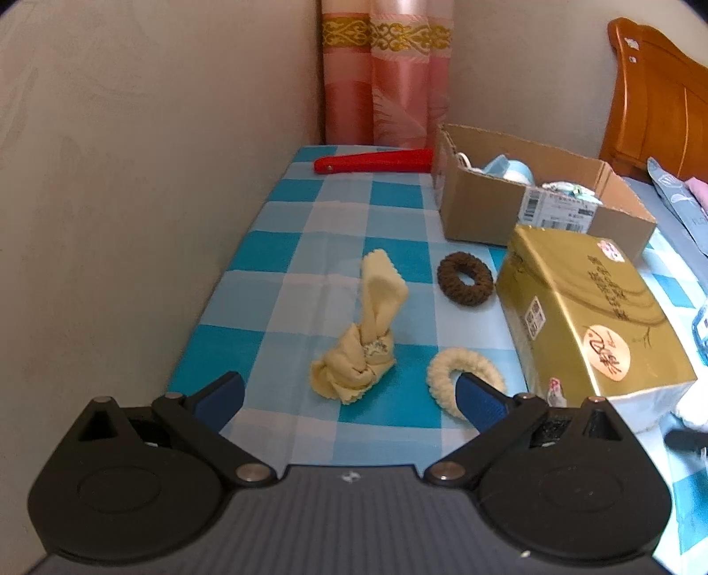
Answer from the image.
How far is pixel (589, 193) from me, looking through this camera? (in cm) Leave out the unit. 25.5
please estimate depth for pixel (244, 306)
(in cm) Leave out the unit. 22.6
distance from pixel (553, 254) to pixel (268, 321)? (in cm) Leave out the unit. 18.7
